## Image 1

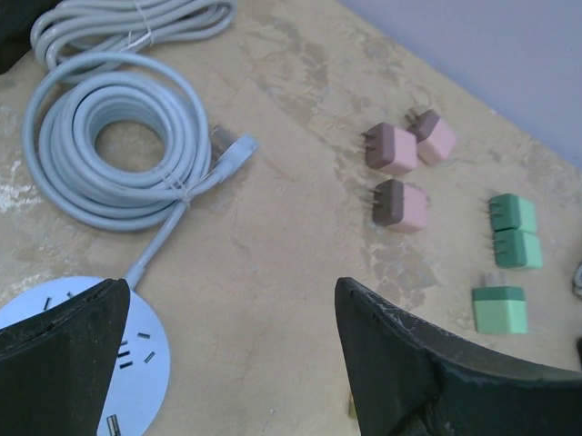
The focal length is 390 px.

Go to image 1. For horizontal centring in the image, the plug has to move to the left.
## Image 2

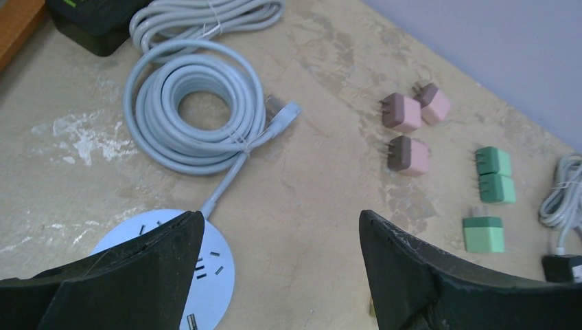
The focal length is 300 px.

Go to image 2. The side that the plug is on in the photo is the right.
